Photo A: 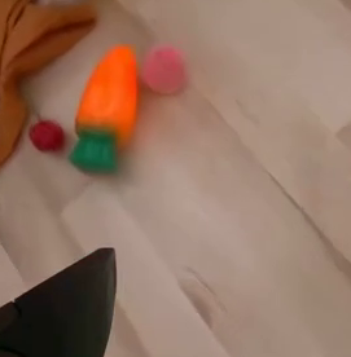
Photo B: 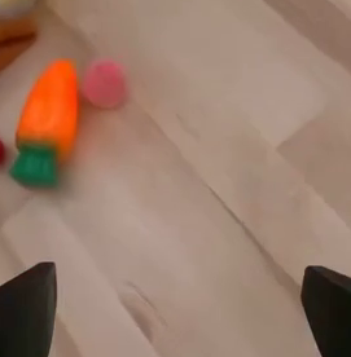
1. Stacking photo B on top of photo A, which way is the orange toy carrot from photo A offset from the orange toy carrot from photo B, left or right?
Right
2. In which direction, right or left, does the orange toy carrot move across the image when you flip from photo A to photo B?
Left
